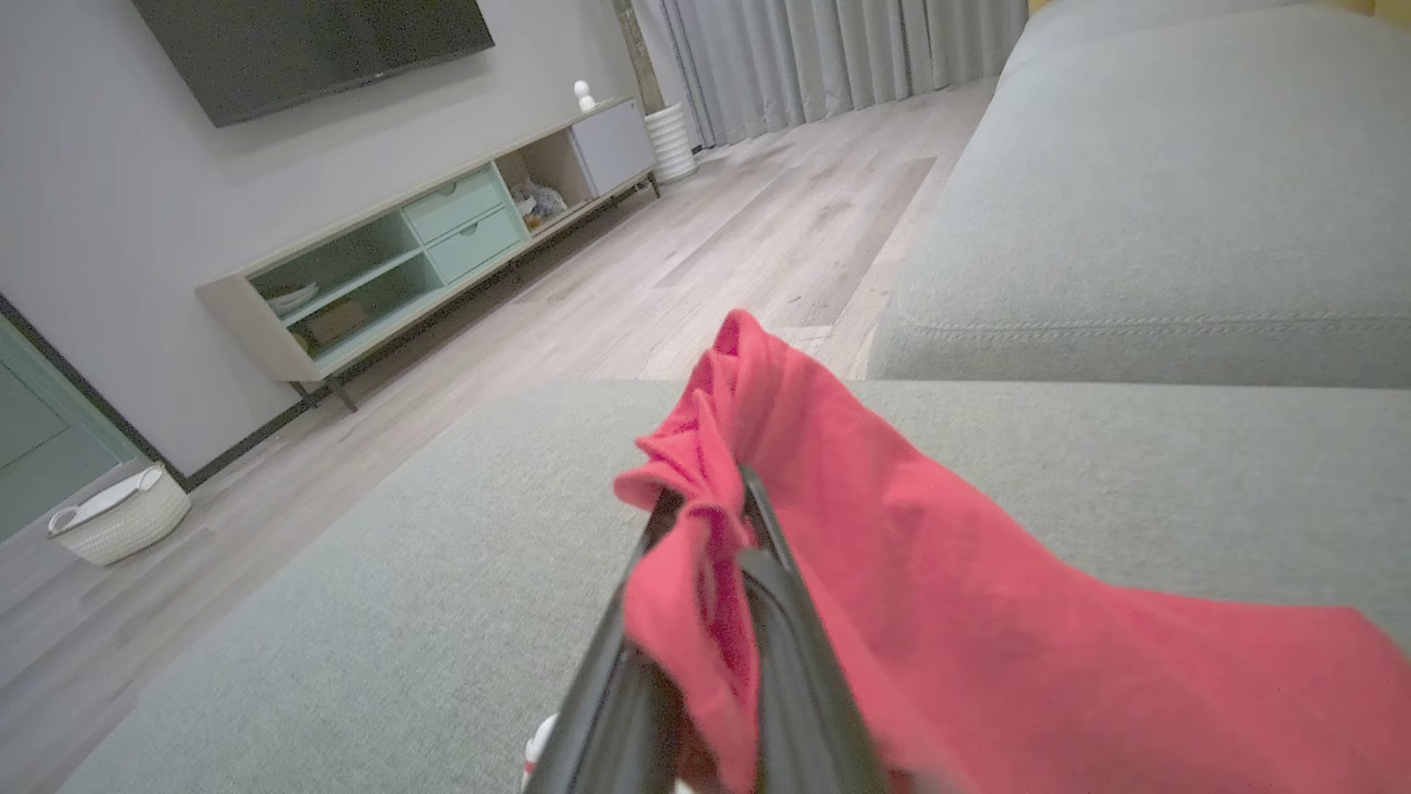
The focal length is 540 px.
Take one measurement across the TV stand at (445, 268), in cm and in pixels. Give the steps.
True size: about 187.8 cm
Endpoints: (252, 359), (651, 173)
Size in the image = sqrt((651 - 252)^2 + (359 - 173)^2) = 440 px
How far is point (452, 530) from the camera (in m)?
0.349
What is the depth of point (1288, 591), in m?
0.161
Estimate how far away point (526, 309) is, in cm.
202.7
